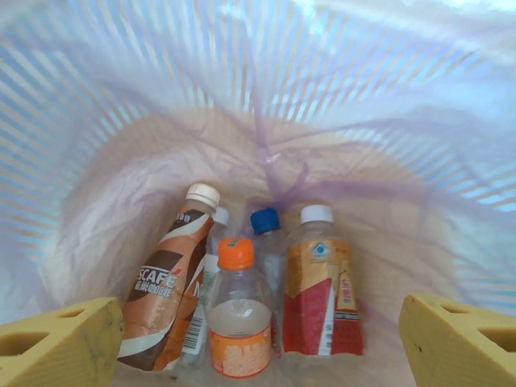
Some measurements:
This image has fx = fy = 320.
With columns numbered from the right edge, is the column shift that would bring the bin @ (369, 108) to the centre negative or positive?
positive
If the robot kept only the right half of the image, would the bottle @ (164, 296) still be visible?
no
Scanning the camera image from right to left, does the bottle @ (164, 296) show up earlier than the gripper?
no
